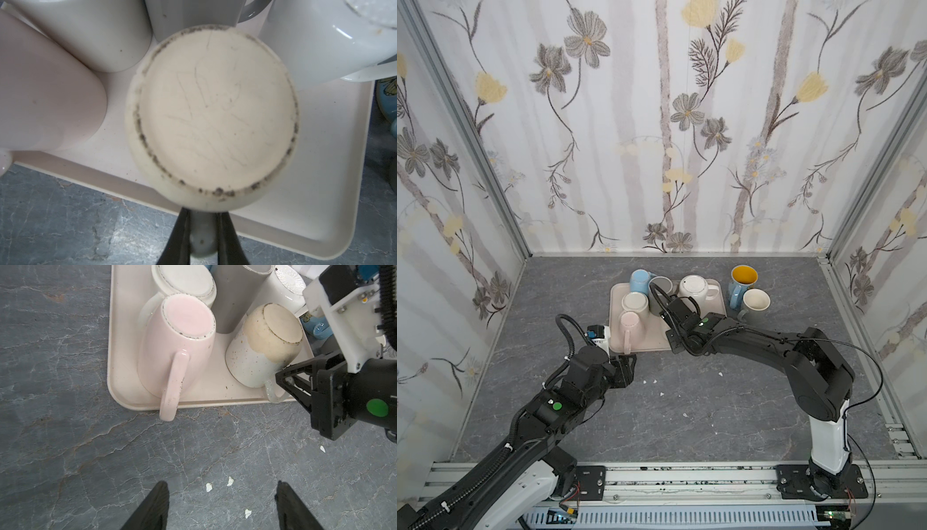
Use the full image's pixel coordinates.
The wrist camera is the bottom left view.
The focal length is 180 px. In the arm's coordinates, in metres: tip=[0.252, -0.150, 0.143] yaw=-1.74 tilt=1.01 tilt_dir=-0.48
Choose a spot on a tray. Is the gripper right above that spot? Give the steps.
Tray: at (125, 265)
Spot straight below the gripper: (168, 488)
Gap right in the image ≈ -0.105 m
Gap up in the image ≈ 0.294 m
Image right, in the arm's axes = (cos(yaw), sin(yaw)) = (cos(-1.74), sin(-1.74)) = (-0.168, -0.986)
Image up, in the arm's axes = (-sin(yaw), cos(yaw)) = (0.986, -0.168)
Move = gap right * image right + gap up * image up = -0.105 * (-0.168, -0.986) + 0.294 * (0.986, -0.168) = (0.308, 0.054) m
Goal = tip + move = (0.252, -0.150) + (0.308, 0.054) = (0.560, -0.096) m
Length of the move = sqrt(0.308^2 + 0.054^2) = 0.313 m
Lined up (within 0.02 m)? 0.313 >= 0.02, so no
